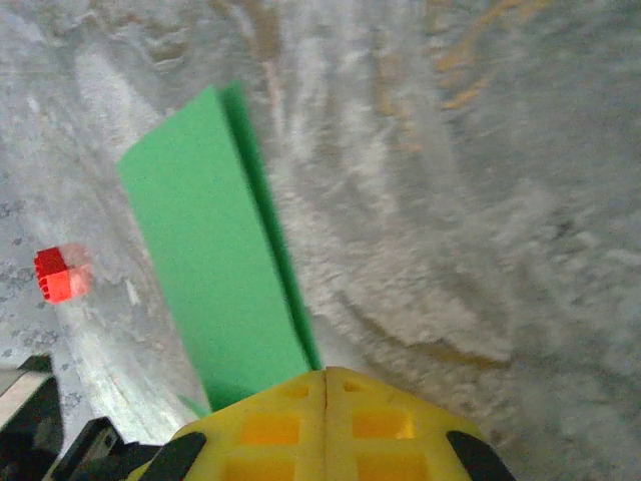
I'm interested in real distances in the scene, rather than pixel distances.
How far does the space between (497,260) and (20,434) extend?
0.553 feet

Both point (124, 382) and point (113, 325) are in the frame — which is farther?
point (124, 382)

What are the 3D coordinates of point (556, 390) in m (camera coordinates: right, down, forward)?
(0.038, 0.024, 0.062)

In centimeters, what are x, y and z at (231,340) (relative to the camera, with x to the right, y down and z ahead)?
(-3.4, 3.8, 14.9)

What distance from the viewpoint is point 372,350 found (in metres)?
0.092

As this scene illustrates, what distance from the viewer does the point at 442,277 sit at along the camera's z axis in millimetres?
72

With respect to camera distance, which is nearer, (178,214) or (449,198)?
(449,198)

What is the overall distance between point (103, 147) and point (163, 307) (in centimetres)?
8.7

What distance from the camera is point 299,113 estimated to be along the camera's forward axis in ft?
0.284

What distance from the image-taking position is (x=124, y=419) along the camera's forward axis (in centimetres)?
42.0

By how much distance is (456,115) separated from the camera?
0.201ft

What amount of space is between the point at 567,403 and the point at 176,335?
178 mm

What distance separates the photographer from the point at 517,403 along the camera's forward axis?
6.8cm

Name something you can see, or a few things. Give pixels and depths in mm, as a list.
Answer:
- paper [216,262]: 139 mm
- small red block [55,275]: 399 mm

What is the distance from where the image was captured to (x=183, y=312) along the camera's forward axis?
180 millimetres

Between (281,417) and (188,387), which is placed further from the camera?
(188,387)

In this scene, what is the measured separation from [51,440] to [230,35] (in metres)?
0.174

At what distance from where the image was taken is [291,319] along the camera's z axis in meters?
0.114
